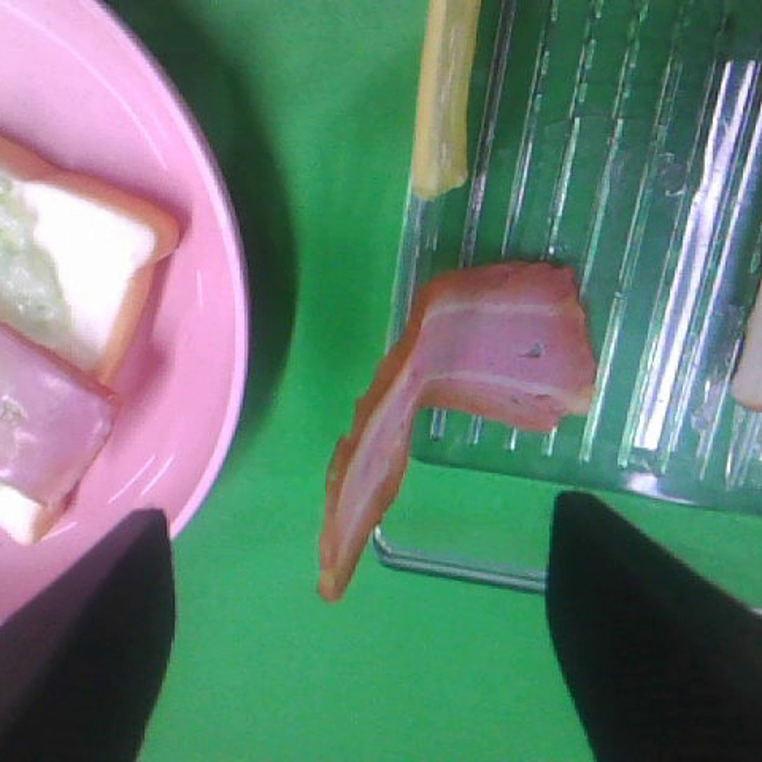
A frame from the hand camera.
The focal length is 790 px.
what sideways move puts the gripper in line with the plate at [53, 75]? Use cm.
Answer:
7.8 cm to the left
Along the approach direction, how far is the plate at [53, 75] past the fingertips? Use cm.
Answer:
about 13.3 cm
